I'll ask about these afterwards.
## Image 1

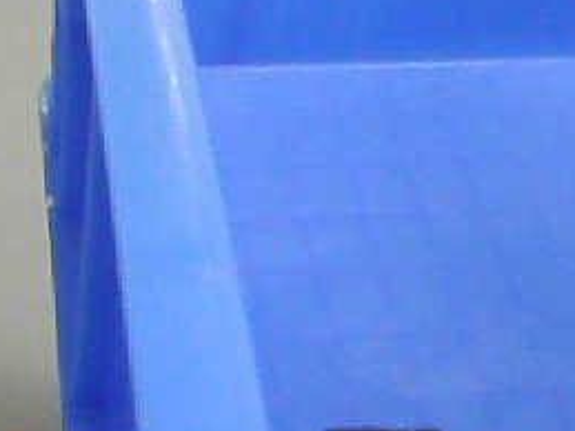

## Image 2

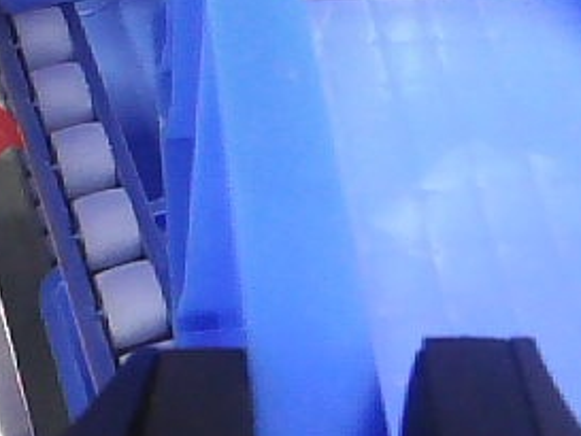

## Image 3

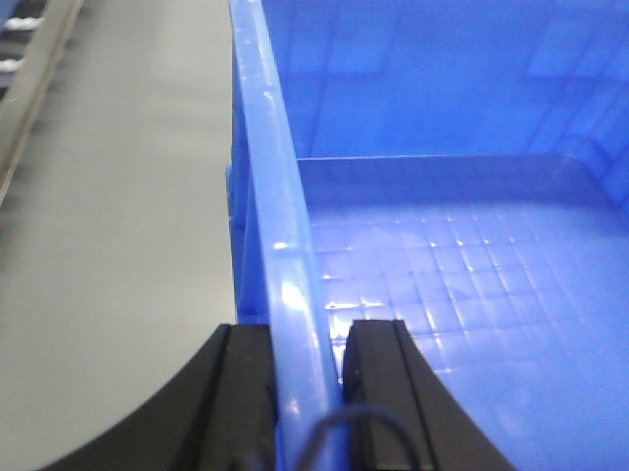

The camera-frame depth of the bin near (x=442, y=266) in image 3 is 34.9 centimetres.
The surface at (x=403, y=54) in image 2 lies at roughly 37.1 centimetres from the camera.
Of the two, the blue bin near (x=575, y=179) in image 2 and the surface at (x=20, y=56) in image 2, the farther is the surface at (x=20, y=56) in image 2.
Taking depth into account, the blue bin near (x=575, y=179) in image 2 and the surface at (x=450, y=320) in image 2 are 7.1 centimetres apart.
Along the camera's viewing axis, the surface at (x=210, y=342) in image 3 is 10.4 centimetres out.
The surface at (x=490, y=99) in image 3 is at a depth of 37.4 centimetres.
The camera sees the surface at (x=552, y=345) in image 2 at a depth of 30.8 centimetres.
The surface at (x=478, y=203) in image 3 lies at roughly 36.4 centimetres from the camera.
